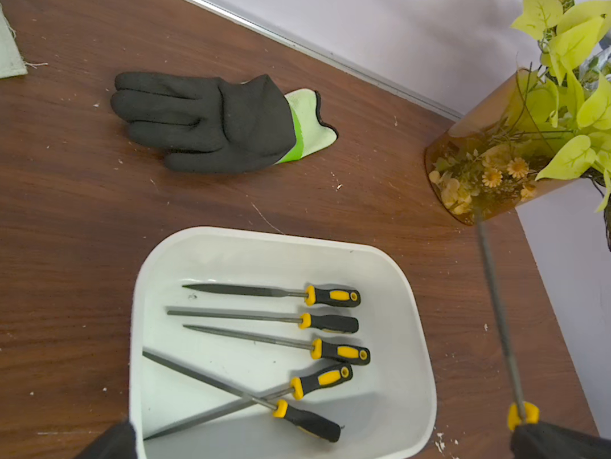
What forward advance puts the fingertips level with the black glove @ (222,125)?
A. 42.7 in
B. 6.7 in
C. 23.1 in
D. 12.5 in
D

On which side, left or right, of the fingers is the black glove @ (222,125)?
A. right
B. left
B

